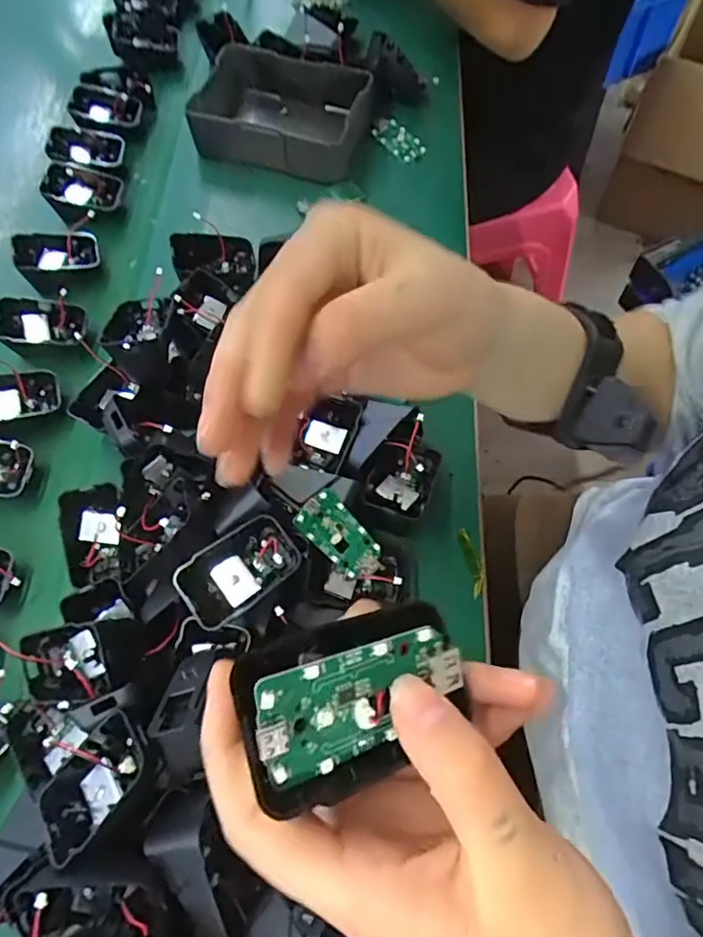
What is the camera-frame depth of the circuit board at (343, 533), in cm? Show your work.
Opposite edges: (308, 500), (373, 574)
Physical size across the line of sight ≈ 6.6 cm
Apparent size = sqrt((373 - 308)^2 + (574 - 500)^2) = 98 px
Focal length ≈ 560 px
Depth = focal length * physical size / apparent size = 560 * 6.6 / 98 = 37.7 cm
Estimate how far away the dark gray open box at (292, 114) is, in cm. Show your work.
Opposite edges: (191, 96), (367, 134)
Physical size across the line of sight ≈ 18.0 cm
Apparent size = sqrt((367 - 191)^2 + (134 - 96)^2) = 180 px
Depth = focal length * physical size / apparent size = 560 * 18.0 / 180 = 56.0 cm
